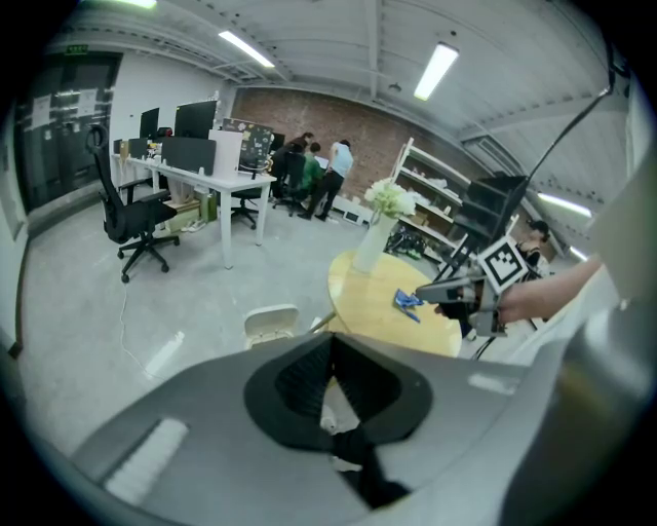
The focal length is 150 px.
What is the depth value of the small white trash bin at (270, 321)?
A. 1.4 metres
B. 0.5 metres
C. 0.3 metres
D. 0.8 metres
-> B
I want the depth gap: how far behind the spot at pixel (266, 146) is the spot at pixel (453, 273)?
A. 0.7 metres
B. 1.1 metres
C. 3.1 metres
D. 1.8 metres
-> A
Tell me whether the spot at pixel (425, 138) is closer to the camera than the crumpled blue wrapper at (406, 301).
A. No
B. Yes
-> A
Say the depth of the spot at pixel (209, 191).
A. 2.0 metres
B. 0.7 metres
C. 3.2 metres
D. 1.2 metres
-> A
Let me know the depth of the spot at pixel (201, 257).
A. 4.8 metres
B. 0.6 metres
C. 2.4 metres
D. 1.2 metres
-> D
